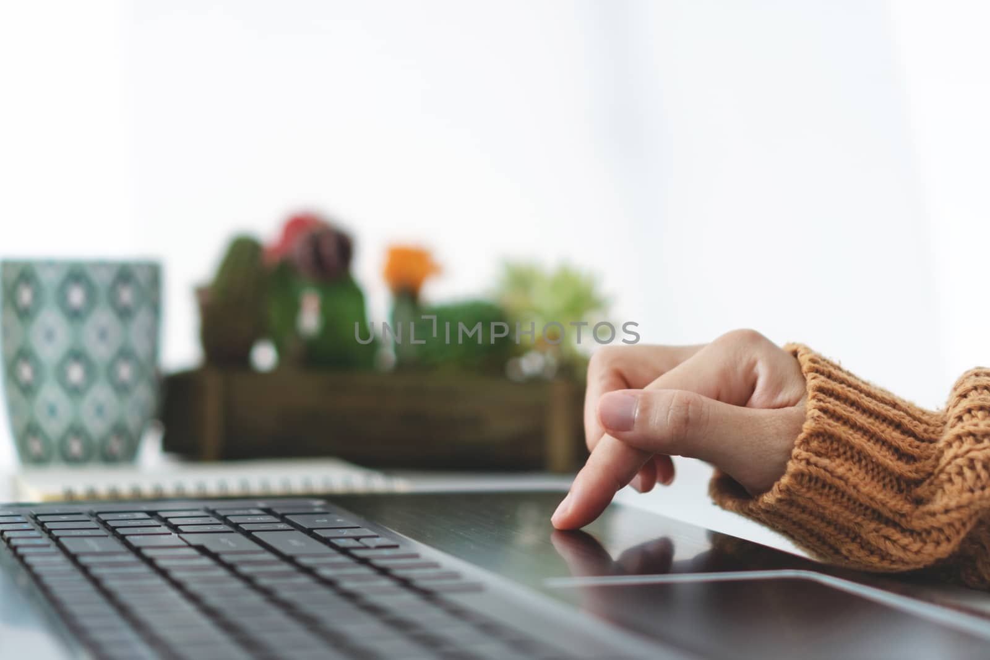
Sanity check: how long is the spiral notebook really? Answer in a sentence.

It's about 0.185 metres long.

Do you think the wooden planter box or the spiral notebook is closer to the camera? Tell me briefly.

Closer: the spiral notebook

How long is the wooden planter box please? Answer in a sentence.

I'd put the wooden planter box at 0.263 metres.

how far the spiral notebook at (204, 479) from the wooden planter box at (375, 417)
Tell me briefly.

Somewhere around 0.248 metres.

